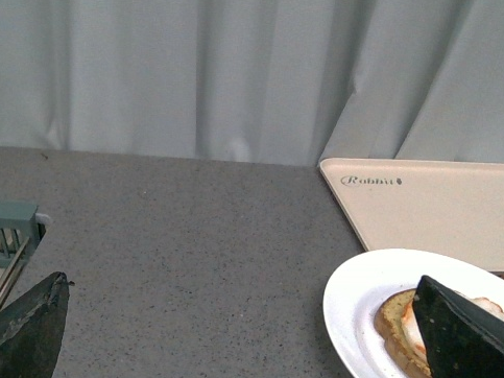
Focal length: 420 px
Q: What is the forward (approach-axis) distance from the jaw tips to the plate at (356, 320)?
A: 21.2cm from the fingertips.
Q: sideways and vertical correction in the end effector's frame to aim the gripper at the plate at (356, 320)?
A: Go 14.1cm to the right and 21.8cm down.
